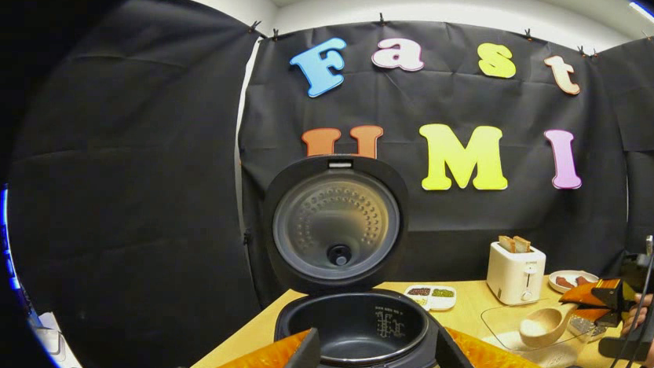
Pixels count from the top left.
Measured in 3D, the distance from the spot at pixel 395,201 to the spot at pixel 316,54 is 1045 mm.
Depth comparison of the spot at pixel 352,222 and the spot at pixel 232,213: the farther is the spot at pixel 232,213.
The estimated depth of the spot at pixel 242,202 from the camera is 1049 mm.
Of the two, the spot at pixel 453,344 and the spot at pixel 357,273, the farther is the spot at pixel 357,273.
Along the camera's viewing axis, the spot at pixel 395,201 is 365 mm out.
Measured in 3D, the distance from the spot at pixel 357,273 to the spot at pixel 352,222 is 97 mm.
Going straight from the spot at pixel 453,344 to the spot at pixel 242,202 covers 1048 mm.
